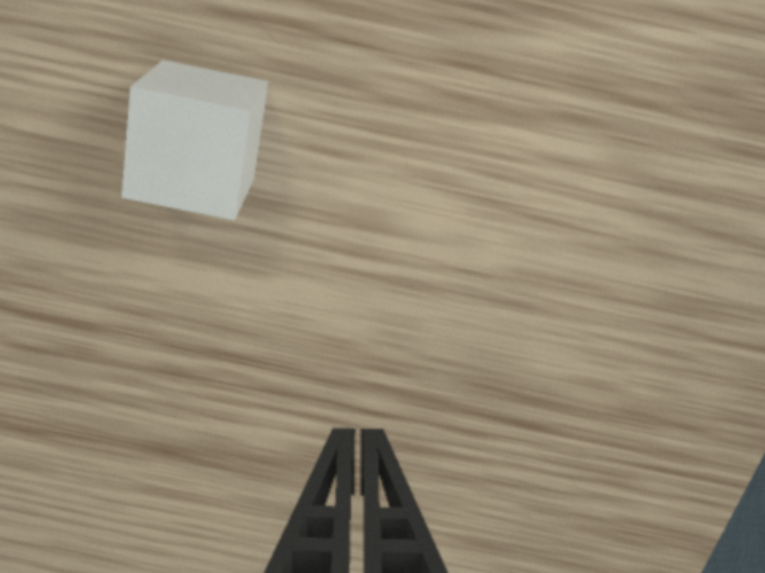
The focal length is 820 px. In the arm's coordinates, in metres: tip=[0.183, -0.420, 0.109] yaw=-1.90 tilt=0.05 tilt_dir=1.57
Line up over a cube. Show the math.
Cube: pixel (193, 138)
Going straight down, the gripper lands at: (378, 171)
Offset right in the picture ≈ -0.060 m
Offset up in the picture ≈ 0.024 m
Picture right, in the arm's axes = (cos(yaw), sin(yaw)) = (cos(-1.90), sin(-1.90)) = (-0.323, -0.946)
Picture up, in the arm's axes = (-sin(yaw), cos(yaw)) = (0.946, -0.323)
Move = offset right · picture right + offset up · picture up = -0.060 · (-0.323, -0.946) + 0.024 · (0.946, -0.323) = (0.042, 0.049) m
Target = tip + move = (0.183, -0.420) + (0.042, 0.049) = (0.225, -0.371) m
Distance to move = √(0.042² + 0.049²) = 0.065 m
Lined up before moving (within 0.02 m)? 0.065 ≥ 0.02, so no
